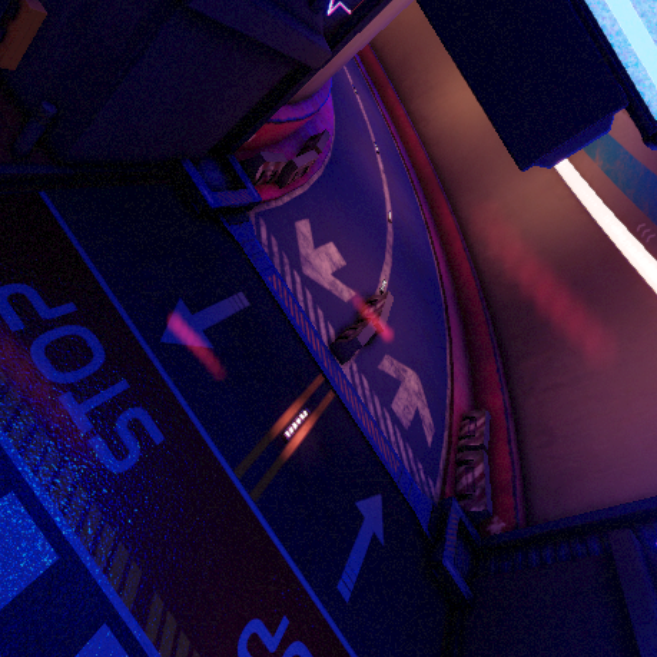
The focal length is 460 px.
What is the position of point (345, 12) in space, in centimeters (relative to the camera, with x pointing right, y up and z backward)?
(33, 654, -953)

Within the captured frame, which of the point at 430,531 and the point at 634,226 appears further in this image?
the point at 634,226

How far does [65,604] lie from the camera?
15.7 ft

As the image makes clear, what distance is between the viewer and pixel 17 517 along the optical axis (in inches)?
189

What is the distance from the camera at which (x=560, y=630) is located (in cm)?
934

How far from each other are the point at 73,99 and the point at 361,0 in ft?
20.4

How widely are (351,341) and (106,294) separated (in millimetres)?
6478

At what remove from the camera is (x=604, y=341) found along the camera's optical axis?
18.9 metres

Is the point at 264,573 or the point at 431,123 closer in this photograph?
the point at 264,573

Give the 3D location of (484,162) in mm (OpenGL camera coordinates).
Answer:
(10872, 11695, -33184)

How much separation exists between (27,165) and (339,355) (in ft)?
26.5

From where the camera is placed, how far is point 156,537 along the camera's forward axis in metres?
5.99

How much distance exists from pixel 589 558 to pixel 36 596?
1078cm

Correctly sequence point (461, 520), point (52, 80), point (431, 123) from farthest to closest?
point (431, 123) → point (461, 520) → point (52, 80)

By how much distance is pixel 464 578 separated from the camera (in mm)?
11839

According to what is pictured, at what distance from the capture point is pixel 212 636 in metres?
5.99

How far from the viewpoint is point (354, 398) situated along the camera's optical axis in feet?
39.1

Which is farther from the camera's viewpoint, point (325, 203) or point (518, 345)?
point (518, 345)

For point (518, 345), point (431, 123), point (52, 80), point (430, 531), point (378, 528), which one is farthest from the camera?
point (431, 123)

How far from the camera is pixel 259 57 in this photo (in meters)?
8.27

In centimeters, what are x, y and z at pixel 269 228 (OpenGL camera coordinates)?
(-168, 281, -1278)

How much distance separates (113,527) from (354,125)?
27.0m

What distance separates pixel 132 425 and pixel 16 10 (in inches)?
206
